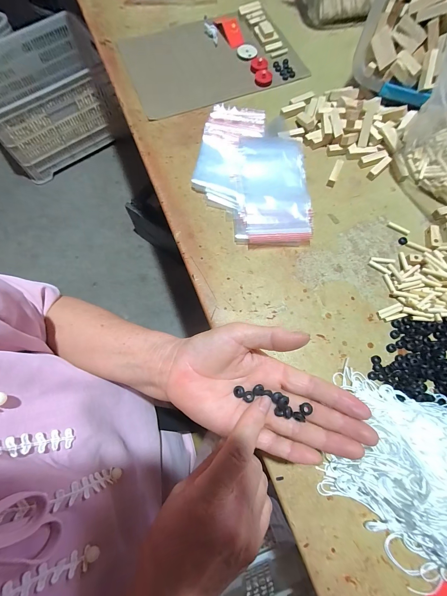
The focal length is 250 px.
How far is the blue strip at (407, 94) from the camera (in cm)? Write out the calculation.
Endpoints: (379, 90), (426, 101)
Real span ≈ 7.0 cm
Span in the image = √((426 − 379)² + (101 − 90)²) = 48 px
Depth = focal length × real span ÷ span in the image = 250 × 7.0 ÷ 48 = 36.5 cm
